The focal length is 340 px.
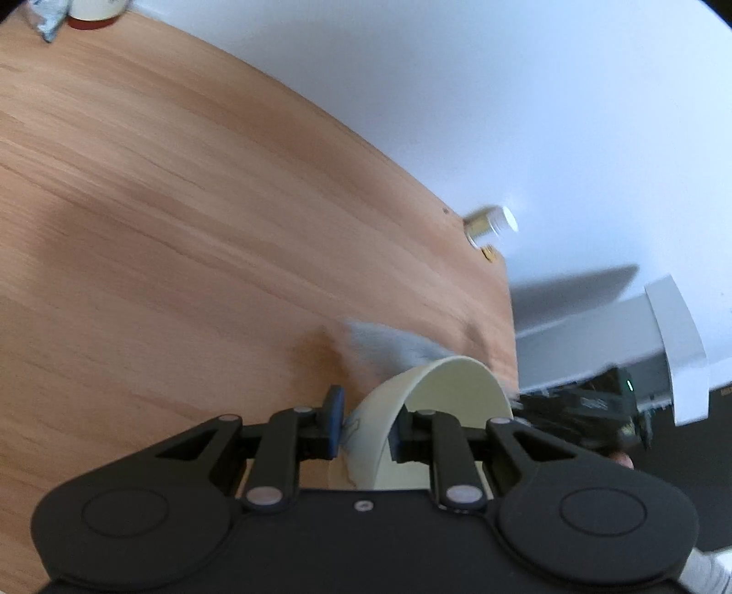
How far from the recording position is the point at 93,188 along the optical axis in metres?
0.165

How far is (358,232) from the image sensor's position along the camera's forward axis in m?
0.329

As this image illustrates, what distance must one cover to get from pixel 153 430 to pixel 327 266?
189mm

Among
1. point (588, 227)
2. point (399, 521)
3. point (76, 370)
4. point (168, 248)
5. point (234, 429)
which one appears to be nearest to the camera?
point (399, 521)

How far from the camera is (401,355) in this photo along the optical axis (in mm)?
316

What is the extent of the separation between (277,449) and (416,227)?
1.187 ft

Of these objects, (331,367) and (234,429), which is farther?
(331,367)

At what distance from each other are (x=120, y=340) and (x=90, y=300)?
0.031 m

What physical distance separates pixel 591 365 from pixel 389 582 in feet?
1.835

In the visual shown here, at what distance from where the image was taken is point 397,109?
347 mm

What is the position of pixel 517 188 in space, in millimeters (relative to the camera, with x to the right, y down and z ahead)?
(212, -173, 429)

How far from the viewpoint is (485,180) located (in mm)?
428

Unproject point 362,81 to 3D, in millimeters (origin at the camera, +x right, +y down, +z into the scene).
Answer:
(-5, -251, 315)

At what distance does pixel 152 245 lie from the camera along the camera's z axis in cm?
19.0

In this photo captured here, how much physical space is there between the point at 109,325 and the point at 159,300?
3.7 centimetres

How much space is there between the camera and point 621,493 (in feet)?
0.159

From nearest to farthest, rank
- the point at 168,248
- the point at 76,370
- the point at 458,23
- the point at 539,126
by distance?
the point at 76,370 < the point at 168,248 < the point at 458,23 < the point at 539,126

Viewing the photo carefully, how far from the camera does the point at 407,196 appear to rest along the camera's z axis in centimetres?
41.0

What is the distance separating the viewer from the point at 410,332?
335mm

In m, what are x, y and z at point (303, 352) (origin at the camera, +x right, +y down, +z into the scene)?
(-0.047, 0.031, 0.248)

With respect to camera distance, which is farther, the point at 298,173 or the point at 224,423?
the point at 298,173

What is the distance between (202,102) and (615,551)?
36.1 centimetres

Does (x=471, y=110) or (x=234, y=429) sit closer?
(x=234, y=429)
